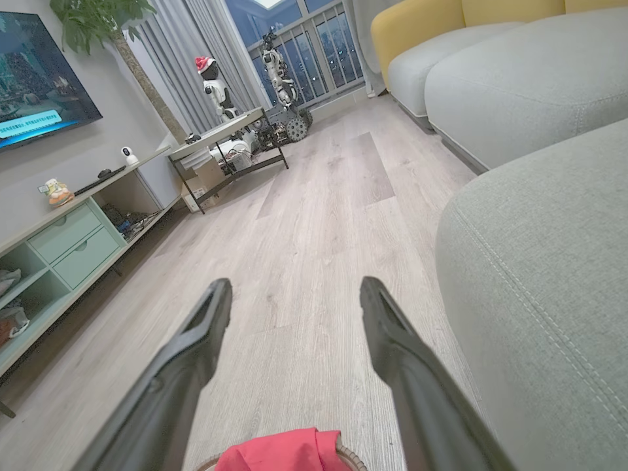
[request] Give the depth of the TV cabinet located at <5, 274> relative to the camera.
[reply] 51 inches
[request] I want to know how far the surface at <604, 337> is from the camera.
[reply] 9 inches
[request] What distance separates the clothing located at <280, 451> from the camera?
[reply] 17 inches
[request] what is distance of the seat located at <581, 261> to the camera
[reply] 11 inches
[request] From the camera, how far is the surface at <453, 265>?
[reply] 17 inches
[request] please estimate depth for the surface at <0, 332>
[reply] 48 inches
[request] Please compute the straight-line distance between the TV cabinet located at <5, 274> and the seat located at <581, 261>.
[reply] 73 inches
